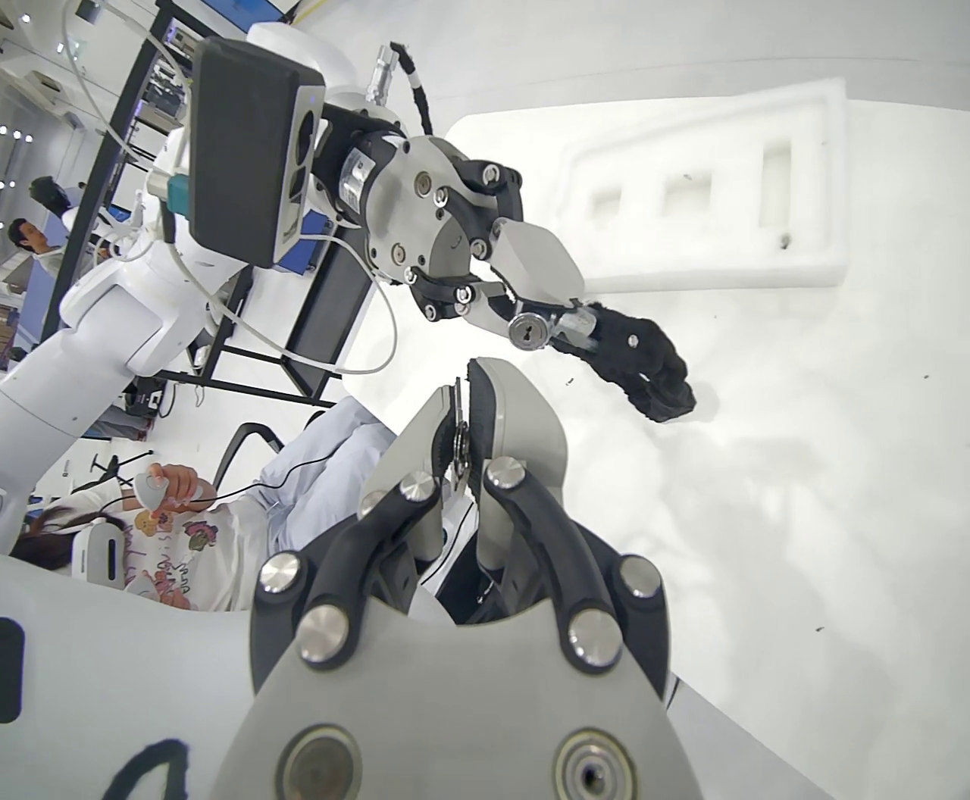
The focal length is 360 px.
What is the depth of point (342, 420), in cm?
87.6
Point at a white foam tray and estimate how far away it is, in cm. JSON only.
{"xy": [720, 220], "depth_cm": 36.3}
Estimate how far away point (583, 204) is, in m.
0.464
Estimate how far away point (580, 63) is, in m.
1.278
